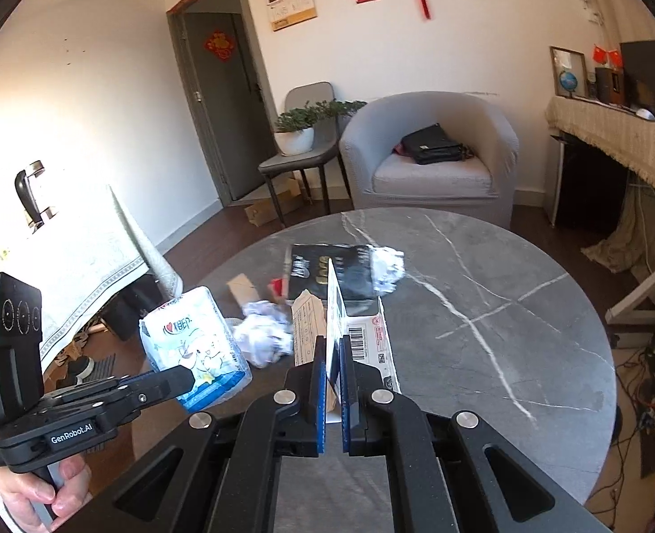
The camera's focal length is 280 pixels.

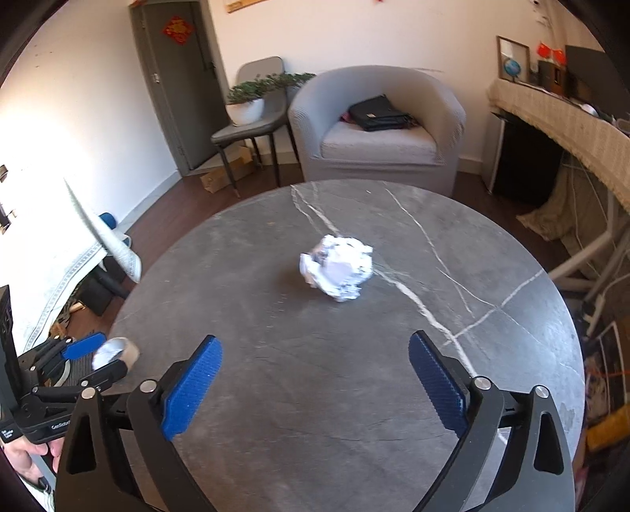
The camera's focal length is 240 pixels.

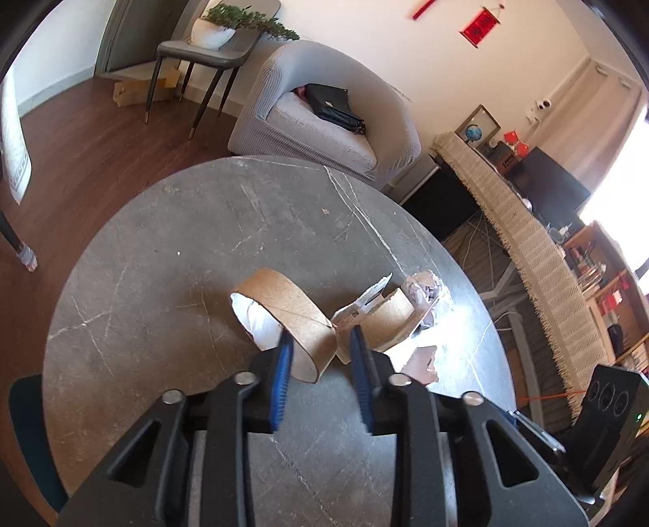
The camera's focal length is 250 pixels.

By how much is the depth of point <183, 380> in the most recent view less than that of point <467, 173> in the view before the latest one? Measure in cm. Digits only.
120.5
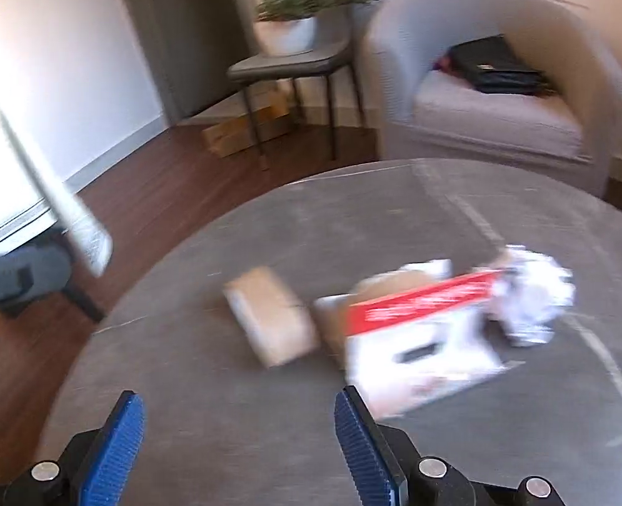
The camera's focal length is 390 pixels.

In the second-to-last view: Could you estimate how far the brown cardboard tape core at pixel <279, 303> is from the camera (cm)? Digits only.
10.9
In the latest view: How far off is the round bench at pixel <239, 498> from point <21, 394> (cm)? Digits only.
105.0
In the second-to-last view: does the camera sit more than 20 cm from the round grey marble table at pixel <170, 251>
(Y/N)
N.
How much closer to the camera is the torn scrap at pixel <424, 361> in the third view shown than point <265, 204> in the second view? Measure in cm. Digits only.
14.6
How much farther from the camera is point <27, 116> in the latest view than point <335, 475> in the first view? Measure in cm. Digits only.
132.9
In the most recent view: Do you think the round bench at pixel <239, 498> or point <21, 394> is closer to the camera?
round bench at pixel <239, 498>
